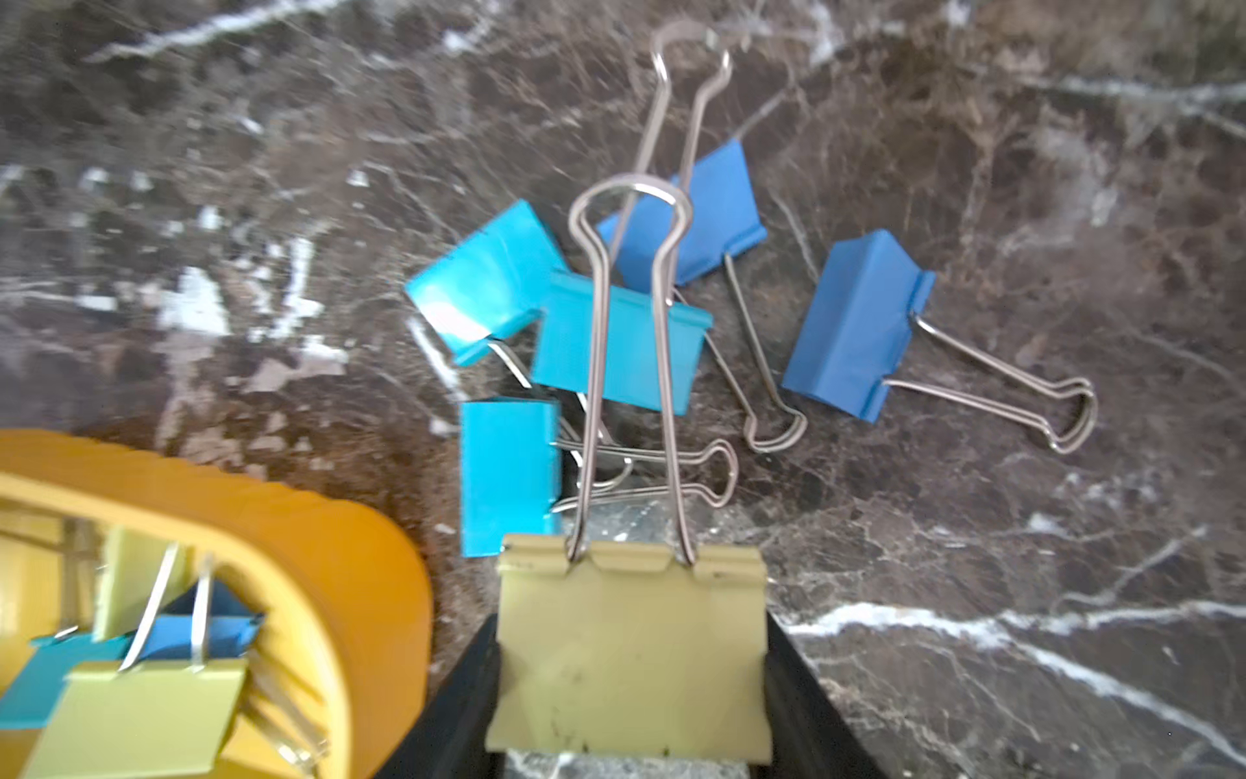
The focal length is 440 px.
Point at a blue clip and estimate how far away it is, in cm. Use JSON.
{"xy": [477, 296], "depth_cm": 15.0}
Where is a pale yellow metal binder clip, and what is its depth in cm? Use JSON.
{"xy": [629, 631], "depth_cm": 7.9}
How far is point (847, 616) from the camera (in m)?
0.159
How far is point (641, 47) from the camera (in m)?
0.161
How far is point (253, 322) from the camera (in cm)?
18.6
